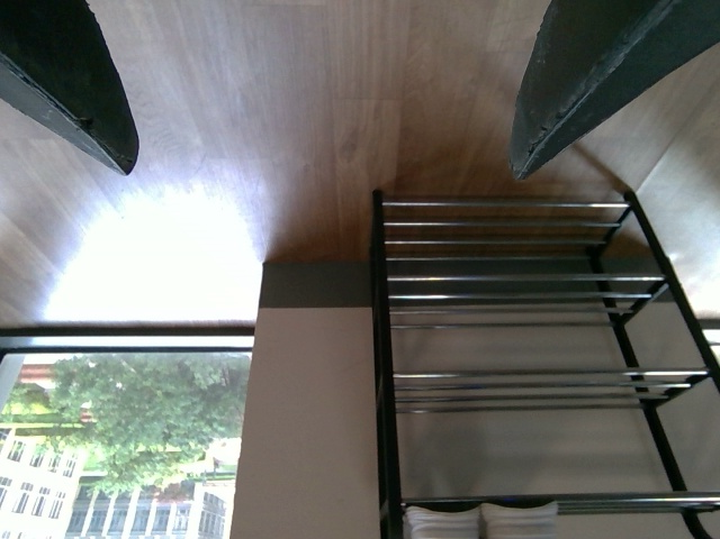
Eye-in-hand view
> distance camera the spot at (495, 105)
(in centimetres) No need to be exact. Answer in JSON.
{"result_cm": 68}
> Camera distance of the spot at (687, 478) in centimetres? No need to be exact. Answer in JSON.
{"result_cm": 74}
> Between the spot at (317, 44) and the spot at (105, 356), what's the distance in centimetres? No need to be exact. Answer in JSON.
{"result_cm": 117}
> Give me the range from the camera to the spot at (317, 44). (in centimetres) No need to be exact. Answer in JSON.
{"result_cm": 60}
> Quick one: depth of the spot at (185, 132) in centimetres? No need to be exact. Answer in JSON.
{"result_cm": 72}
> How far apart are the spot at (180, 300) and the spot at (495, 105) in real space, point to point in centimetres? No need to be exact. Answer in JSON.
{"result_cm": 90}
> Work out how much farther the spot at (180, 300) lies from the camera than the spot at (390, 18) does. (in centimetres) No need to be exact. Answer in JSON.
{"result_cm": 59}
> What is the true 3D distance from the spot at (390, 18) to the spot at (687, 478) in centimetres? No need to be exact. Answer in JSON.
{"result_cm": 86}
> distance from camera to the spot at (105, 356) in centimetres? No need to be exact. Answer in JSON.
{"result_cm": 134}
